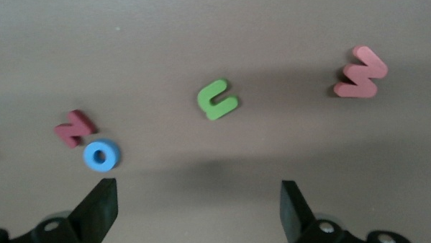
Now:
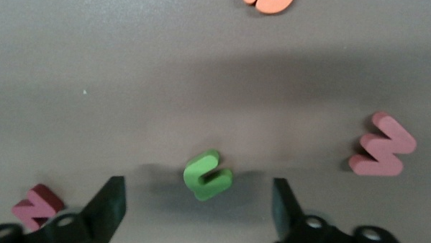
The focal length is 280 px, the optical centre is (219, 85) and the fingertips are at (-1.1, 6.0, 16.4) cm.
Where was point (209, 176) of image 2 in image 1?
[219, 100]
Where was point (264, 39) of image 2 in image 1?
out of view
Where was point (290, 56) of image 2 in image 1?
out of view
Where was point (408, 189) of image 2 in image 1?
[382, 110]
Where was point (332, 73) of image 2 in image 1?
[320, 13]
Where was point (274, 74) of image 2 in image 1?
[273, 14]
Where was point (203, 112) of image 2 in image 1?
[215, 46]
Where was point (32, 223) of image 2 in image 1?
[70, 141]
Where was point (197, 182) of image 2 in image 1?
[208, 104]
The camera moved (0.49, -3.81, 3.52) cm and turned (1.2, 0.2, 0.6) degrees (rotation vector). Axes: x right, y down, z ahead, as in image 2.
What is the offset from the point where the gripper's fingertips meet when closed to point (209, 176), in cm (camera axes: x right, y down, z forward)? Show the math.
Match in image 1: (219, 100)
Lens distortion: small
Without the rotation = (219, 100) rotated by (-1.2, -0.2, -0.6) degrees = (218, 106)
Disparity in y = 106 - 176 = -70 px
Pixels from centre = 106 - 85 = 21 px
Depth = (focal length · move down - pixels from centre · move ahead) / disparity = (280 · (-3.81) - 21 · 3.52) / (-70) = (-1066.8 - 73.92) / (-70) = -1140.72 / (-70) = 16.3 cm
Right of the camera = (x - centre x) · depth / focal length = (209 - 219) · 16.3 / 280 = -0.6 cm
Down from the camera = (y - centre y) · depth / focal length = (176 - 85) · 16.3 / 280 = 5.3 cm
From the fingertips = (right, down, depth) - fingertips = (-0.6, 5.3, 16.3) - (-1.1, 6.0, 16.4) = (0.5, -0.7, -0.1) cm
Would closing now pinch that exact spot? yes
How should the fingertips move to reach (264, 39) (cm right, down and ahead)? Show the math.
Match in image 1: out of view, so can't triangulate
Estimated depth ≈ 14.7 cm
Right of the camera = (x - centre x) · depth / focal length = (264 - 219) · 14.7 / 280 = 2.4 cm
Down from the camera = (y - centre y) · depth / focal length = (39 - 85) · 14.7 / 280 = -2.4 cm
From the fingertips = (right, down, depth) - fingertips = (2.4, -2.4, 14.7) - (-1.1, 6.0, 16.4) = (3.5, -8.4, -1.7) cm
Would closing now pinch that exact spot? no
